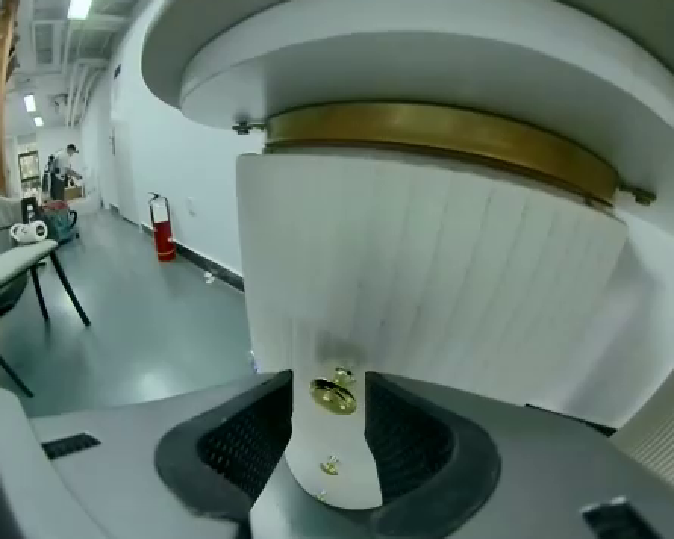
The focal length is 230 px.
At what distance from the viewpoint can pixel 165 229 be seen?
4.437 feet

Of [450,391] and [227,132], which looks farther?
[227,132]

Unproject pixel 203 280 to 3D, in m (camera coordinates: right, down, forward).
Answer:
(-0.803, 0.070, 1.259)

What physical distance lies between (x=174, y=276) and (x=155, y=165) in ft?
3.089

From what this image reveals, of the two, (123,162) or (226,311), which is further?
(123,162)

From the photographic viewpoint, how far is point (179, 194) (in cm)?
127.9

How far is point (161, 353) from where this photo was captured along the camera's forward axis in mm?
749

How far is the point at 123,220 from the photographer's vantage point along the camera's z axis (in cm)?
224.8

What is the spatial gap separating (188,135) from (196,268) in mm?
834

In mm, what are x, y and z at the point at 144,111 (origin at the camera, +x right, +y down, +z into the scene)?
(-1555, -1294, 1283)

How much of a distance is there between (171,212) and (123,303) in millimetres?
767

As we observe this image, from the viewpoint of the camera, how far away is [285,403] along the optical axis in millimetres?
90

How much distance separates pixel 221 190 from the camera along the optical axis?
3.354 feet

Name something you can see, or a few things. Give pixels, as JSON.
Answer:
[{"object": "brass band", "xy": [449, 130]}]

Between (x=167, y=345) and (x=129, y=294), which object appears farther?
(x=129, y=294)

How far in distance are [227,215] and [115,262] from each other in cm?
119.7

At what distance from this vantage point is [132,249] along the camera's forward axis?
1.551 m

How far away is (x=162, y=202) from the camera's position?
4.186 ft
